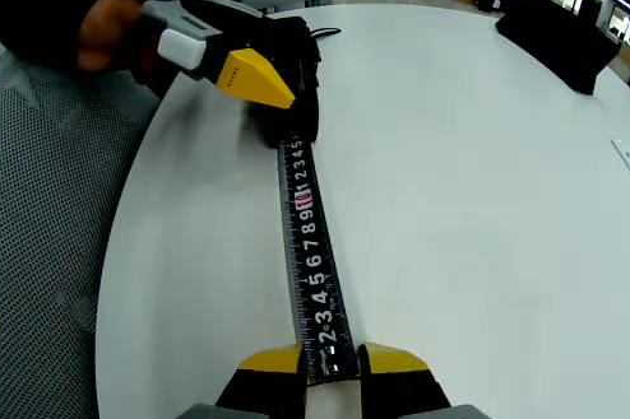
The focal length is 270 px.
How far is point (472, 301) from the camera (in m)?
0.13
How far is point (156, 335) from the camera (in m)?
0.13
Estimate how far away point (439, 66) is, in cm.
26.0
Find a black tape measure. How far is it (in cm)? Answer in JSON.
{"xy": [322, 322], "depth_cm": 11.8}
